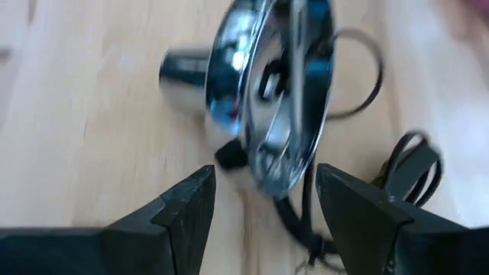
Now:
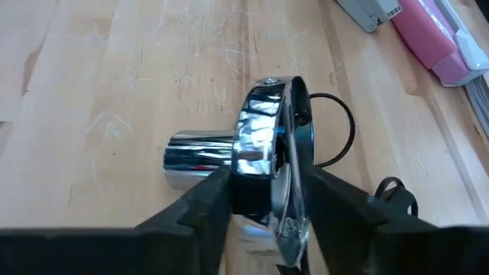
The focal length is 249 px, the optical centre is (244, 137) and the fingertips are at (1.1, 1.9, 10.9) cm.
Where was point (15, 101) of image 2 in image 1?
[22, 30]
